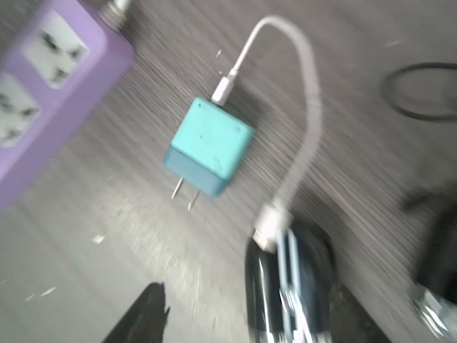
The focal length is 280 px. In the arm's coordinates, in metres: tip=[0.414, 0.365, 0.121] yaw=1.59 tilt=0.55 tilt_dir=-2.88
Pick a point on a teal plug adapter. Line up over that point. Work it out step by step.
Teal plug adapter: pixel (209, 151)
Where the gripper would land: (276, 241)
Gap right in the picture ≈ -0.038 m
Gap up in the picture ≈ 0.046 m
Picture right, in the arm's axes = (cos(yaw), sin(yaw)) = (cos(1.59), sin(1.59)) = (-0.019, 1.000)
Picture up, in the arm's axes = (-sin(yaw), cos(yaw)) = (-1.000, -0.019)
Move = gap right · picture right + gap up · picture up = -0.038 · (-0.019, 1.000) + 0.046 · (-1.000, -0.019) = (-0.045, -0.039) m
New position = tip + move = (0.414, 0.365) + (-0.045, -0.039) = (0.369, 0.326) m
Length of the move = √((-0.045)² + (-0.039)²) = 0.060 m
Lined up before the move (within 0.02 m)? 0.060 ≥ 0.02, so no
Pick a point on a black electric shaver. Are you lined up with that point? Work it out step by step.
Black electric shaver: pixel (286, 288)
Where the gripper would land: (276, 241)
Gap right in the picture ≈ 0.006 m
Gap up in the picture ≈ -0.022 m
Picture right, in the arm's axes = (cos(yaw), sin(yaw)) = (cos(1.59), sin(1.59)) = (-0.019, 1.000)
Picture up, in the arm's axes = (-sin(yaw), cos(yaw)) = (-1.000, -0.019)
Move = gap right · picture right + gap up · picture up = 0.006 · (-0.019, 1.000) + (-0.022) · (-1.000, -0.019) = (0.022, 0.006) m
New position = tip + move = (0.414, 0.365) + (0.022, 0.006) = (0.436, 0.371) m
Length of the move = √(0.022² + 0.006²) = 0.023 m
Lined up (within 0.02 m)? 0.023 ≥ 0.02, so no
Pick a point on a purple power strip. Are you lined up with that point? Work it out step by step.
Purple power strip: pixel (32, 104)
Where the gripper would land: (276, 241)
Gap right in the picture ≈ -0.157 m
Gap up in the picture ≈ 0.074 m
Picture right, in the arm's axes = (cos(yaw), sin(yaw)) = (cos(1.59), sin(1.59)) = (-0.019, 1.000)
Picture up, in the arm's axes = (-sin(yaw), cos(yaw)) = (-1.000, -0.019)
Move = gap right · picture right + gap up · picture up = -0.157 · (-0.019, 1.000) + 0.074 · (-1.000, -0.019) = (-0.071, -0.158) m
New position = tip + move = (0.414, 0.365) + (-0.071, -0.158) = (0.343, 0.207) m
Length of the move = √((-0.071)² + (-0.158)²) = 0.173 m
Lined up (within 0.02 m)? 0.173 ≥ 0.02, so no
